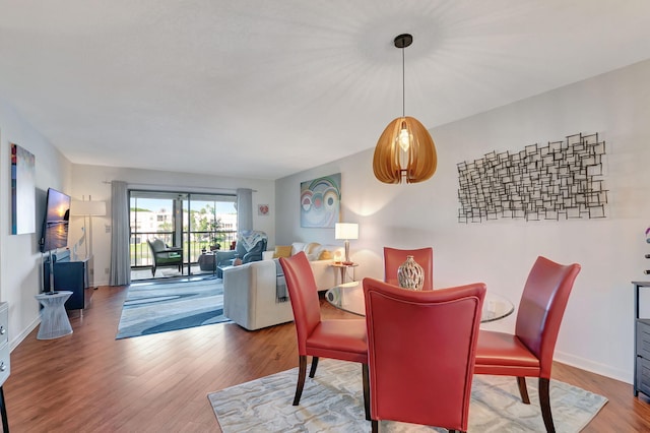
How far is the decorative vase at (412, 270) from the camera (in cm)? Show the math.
Opposite edges: (411, 255), (411, 289)
Physical size ≈ 23.6 cm
Size in pixels = 289 - 255 = 34 px
Focal length ≈ 300 px
Depth = focal length × physical size / size in pixels = 300 × 23.6 / 34 = 208.2 cm
